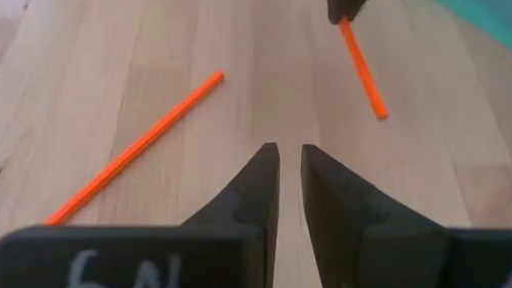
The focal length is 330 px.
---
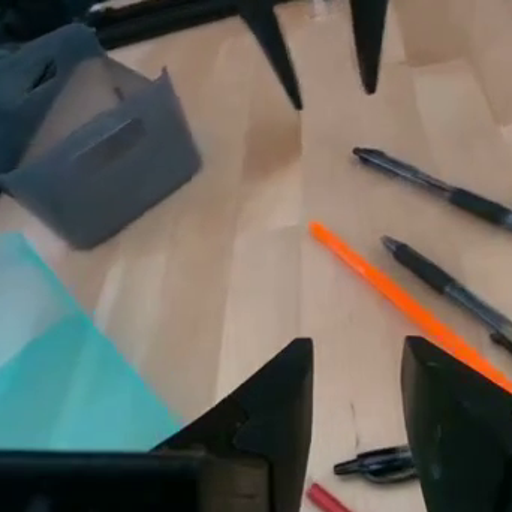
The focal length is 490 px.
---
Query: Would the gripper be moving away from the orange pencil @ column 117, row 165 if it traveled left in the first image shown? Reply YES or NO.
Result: NO
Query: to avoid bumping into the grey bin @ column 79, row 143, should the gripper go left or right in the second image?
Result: right
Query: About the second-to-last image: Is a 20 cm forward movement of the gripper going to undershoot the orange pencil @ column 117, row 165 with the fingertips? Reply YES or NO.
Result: NO
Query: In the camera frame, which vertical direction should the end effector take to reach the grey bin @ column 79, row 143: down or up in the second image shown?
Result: up
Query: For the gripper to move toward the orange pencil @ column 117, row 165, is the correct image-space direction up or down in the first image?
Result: down
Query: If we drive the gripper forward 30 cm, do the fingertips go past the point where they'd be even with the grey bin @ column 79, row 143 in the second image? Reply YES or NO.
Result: YES
